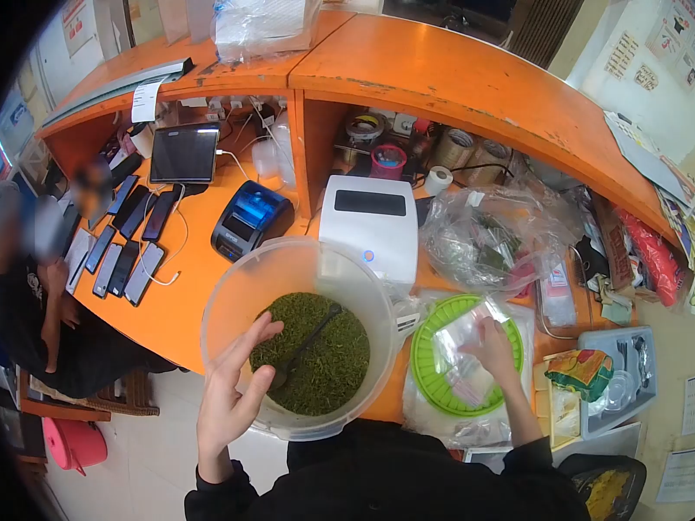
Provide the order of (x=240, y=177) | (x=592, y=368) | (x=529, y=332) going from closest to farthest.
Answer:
(x=592, y=368)
(x=529, y=332)
(x=240, y=177)

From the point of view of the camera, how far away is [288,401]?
380mm

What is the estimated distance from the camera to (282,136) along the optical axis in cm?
52.2

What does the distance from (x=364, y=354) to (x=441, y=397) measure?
6.89 inches

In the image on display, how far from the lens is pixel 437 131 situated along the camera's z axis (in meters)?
0.640

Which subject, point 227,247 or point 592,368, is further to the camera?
point 227,247

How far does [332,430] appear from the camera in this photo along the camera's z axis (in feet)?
0.834

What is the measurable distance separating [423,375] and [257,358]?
301mm

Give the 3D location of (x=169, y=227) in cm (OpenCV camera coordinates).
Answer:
(-49.7, -9.2, 61.5)

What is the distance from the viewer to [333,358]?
1.404 feet

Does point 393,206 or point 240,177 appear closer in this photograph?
point 393,206

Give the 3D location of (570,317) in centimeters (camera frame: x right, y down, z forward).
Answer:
(61.5, 16.0, 54.0)

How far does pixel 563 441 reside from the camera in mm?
348

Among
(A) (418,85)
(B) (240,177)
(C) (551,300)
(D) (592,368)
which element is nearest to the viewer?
(A) (418,85)

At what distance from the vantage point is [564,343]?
517mm

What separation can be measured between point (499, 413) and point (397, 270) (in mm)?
376

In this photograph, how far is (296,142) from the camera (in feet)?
1.408

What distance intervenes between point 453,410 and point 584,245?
2.128ft

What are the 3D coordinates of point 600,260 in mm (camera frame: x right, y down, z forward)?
(739, -3, 525)

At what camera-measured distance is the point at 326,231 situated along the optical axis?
44.9 centimetres

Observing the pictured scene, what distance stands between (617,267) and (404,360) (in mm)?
629

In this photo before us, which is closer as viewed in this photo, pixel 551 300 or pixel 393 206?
pixel 393 206

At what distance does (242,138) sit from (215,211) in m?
0.305
